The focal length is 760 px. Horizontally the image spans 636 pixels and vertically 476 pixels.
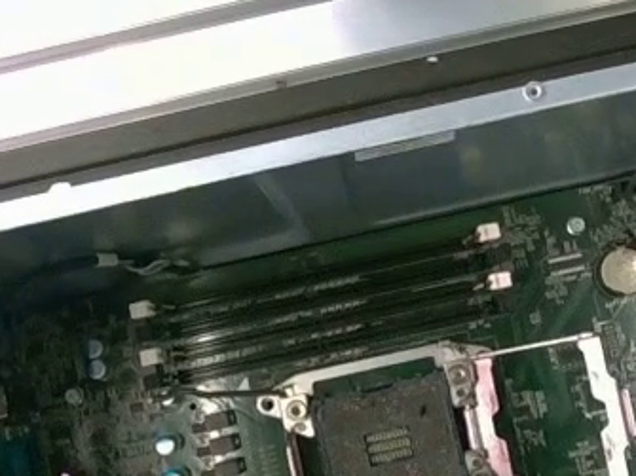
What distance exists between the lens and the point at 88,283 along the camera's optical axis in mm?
319

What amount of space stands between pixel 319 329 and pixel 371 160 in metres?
0.11

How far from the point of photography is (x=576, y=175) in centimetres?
30.8

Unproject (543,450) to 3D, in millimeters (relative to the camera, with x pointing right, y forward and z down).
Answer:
(95, 304, 90)

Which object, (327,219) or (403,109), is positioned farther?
(327,219)

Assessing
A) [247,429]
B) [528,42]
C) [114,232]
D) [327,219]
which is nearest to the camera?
[528,42]

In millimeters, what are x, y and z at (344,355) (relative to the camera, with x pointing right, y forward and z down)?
(12, 320, 50)

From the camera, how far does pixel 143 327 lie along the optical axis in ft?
1.04

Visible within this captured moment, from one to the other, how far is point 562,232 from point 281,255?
12.2cm

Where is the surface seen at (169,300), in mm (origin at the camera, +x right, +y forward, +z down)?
(-63, 331, 28)

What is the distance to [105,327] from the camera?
334 millimetres

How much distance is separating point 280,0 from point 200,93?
0.06 metres

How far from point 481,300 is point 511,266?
20mm

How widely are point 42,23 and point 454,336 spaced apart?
246 mm

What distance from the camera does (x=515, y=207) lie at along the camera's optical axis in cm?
32.3

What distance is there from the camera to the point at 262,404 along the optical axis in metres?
0.32

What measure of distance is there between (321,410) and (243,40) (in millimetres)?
179

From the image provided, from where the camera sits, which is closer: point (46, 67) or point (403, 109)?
point (403, 109)

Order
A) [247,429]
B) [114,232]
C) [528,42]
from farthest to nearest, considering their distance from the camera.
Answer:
[247,429] > [114,232] > [528,42]

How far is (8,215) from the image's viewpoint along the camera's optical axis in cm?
18.9

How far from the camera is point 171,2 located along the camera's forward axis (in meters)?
0.38

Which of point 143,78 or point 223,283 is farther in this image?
point 143,78

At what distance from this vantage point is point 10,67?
1.242 ft
